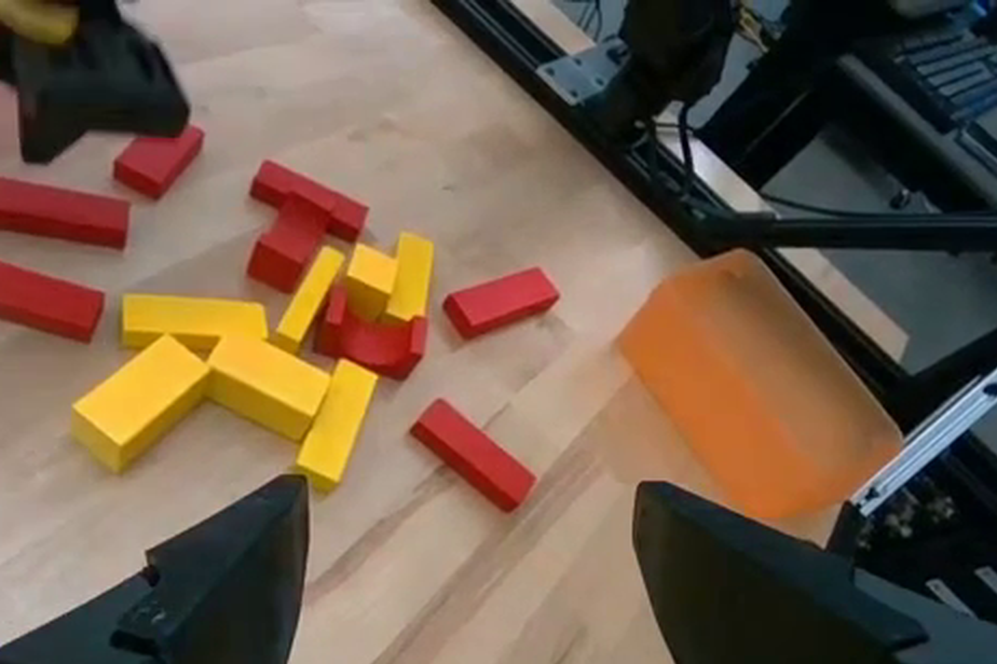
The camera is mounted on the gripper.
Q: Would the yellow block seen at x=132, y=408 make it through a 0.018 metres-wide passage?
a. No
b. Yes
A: a
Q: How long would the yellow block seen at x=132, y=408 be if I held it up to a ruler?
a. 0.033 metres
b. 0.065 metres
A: b
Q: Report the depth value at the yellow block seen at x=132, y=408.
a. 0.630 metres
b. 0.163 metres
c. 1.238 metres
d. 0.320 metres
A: d
